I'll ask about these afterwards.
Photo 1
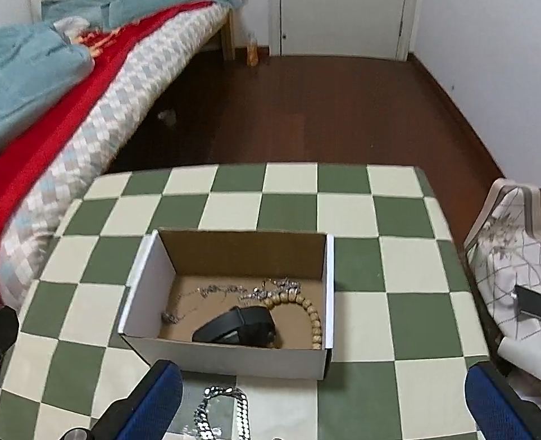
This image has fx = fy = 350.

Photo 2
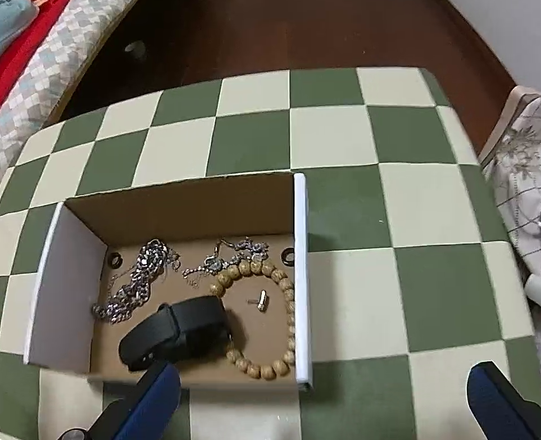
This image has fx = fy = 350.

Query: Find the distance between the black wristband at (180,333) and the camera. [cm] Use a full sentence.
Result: Judging by eye, the black wristband at (180,333) is 18.9 cm from the camera.
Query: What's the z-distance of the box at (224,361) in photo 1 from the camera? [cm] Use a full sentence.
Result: Looking through the camera, the box at (224,361) in photo 1 is about 27.9 cm away.
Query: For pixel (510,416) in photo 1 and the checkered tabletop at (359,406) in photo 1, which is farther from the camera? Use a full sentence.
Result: Of the two, pixel (510,416) in photo 1 and the checkered tabletop at (359,406) in photo 1, the farther is the checkered tabletop at (359,406) in photo 1.
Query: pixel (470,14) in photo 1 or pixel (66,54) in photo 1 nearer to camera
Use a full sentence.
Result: The nearer to the camera, of pixel (470,14) in photo 1 and pixel (66,54) in photo 1, is pixel (66,54) in photo 1.
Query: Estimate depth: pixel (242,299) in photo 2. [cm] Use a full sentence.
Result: Along the camera's viewing axis, pixel (242,299) in photo 2 is 24.3 cm out.
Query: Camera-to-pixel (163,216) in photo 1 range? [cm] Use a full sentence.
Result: The camera is separated from pixel (163,216) in photo 1 by 46.8 cm.
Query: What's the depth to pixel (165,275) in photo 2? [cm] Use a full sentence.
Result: The estimated depth of pixel (165,275) in photo 2 from the camera is 26.2 cm.
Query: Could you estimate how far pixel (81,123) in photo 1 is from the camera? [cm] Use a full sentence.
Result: Judging by eye, pixel (81,123) in photo 1 is 68.0 cm from the camera.
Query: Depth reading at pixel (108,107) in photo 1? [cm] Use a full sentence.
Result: From the lens, pixel (108,107) in photo 1 is about 74.8 cm away.
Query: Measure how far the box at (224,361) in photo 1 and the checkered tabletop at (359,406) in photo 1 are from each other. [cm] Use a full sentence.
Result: From the box at (224,361) in photo 1 to the checkered tabletop at (359,406) in photo 1 it is 12.8 cm.
